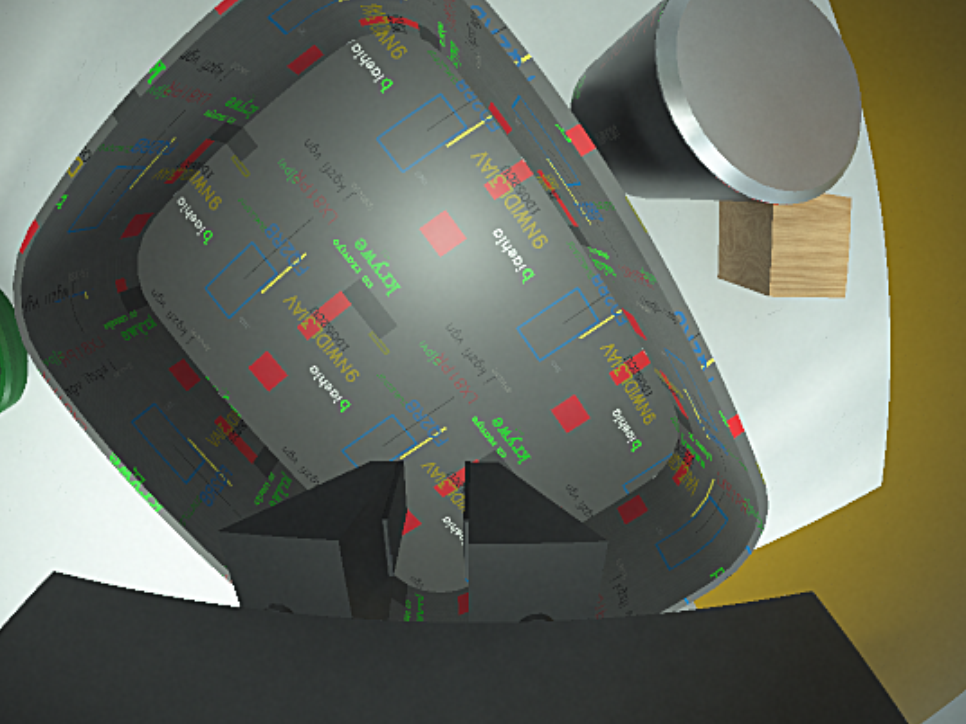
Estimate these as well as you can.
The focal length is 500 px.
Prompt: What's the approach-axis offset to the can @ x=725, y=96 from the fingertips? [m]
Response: 0.020 meters.

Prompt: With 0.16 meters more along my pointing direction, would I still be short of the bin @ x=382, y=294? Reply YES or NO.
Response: NO.

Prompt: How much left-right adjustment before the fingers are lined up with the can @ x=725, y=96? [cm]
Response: Right by 7.5 centimeters.

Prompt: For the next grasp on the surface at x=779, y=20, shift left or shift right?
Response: Right.

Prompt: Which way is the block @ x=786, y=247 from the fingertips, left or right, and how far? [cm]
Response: Right by 14.3 centimeters.

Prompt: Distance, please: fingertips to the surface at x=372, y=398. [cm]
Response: 13.6 centimeters.

